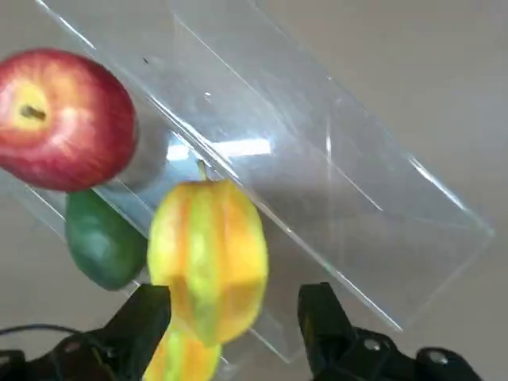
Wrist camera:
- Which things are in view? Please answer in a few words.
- Apple, star fruit, green fruit, clear plastic container, black gripper fingers
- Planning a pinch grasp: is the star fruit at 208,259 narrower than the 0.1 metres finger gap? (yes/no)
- Yes
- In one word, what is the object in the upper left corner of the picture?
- Apple
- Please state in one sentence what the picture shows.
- The picture shows a red apple, a dark green fruit and a yellow star fruit by a clear plastic container, with two black gripper fingers at the bottom edge.
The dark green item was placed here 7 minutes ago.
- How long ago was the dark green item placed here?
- The dark green item was placed here 7 minutes ago.
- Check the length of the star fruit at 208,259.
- ~0.10 metres
